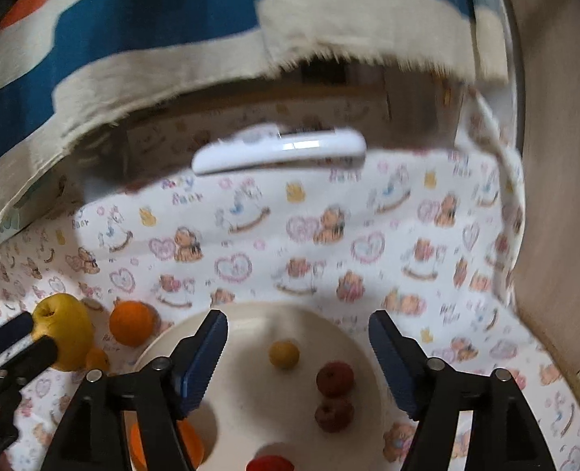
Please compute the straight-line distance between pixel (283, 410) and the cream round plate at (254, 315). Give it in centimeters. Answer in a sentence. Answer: The vector from pixel (283, 410) to the cream round plate at (254, 315) has a length of 9.2 cm.
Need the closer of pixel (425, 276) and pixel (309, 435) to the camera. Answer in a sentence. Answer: When pixel (425, 276) and pixel (309, 435) are compared by distance to the camera, the closer is pixel (309, 435).
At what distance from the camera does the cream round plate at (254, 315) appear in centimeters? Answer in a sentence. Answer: From where the picture was taken, the cream round plate at (254, 315) is about 21.8 cm away.
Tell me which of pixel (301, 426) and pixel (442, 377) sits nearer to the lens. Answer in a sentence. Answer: Between pixel (301, 426) and pixel (442, 377), the one that comes first in depth is pixel (442, 377).
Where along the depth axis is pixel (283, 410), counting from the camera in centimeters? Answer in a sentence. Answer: From the viewpoint of this photo, pixel (283, 410) is 14.8 cm away.
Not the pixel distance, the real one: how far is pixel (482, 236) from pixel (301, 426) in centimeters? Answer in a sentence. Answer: The actual distance between pixel (482, 236) and pixel (301, 426) is close to 27.7 cm.
